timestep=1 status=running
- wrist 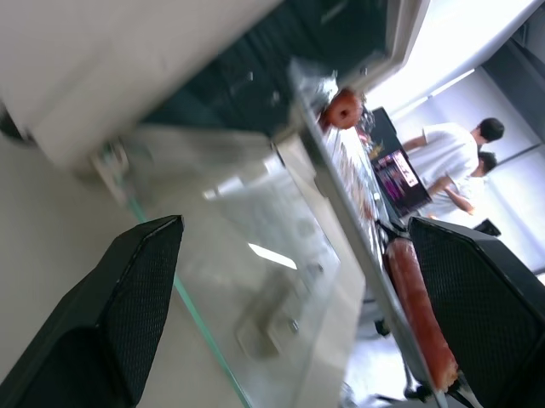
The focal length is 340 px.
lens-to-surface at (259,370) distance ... 0.191 metres
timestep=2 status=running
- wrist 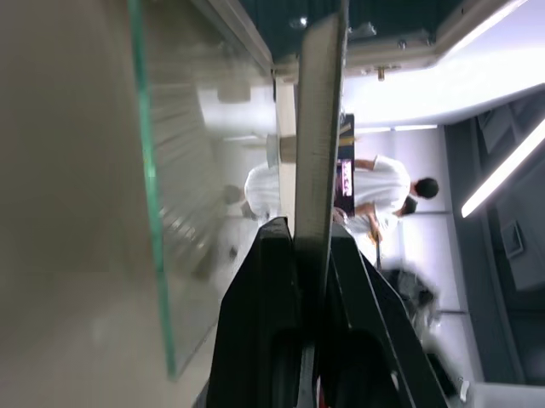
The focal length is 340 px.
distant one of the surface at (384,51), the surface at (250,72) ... the surface at (384,51)
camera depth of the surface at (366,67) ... 0.323 metres
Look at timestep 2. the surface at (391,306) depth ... 0.063 metres
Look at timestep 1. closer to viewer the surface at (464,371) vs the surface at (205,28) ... the surface at (464,371)
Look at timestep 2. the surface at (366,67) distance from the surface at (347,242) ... 0.297 metres
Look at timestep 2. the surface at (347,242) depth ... 0.072 metres
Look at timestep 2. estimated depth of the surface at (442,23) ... 0.280 metres
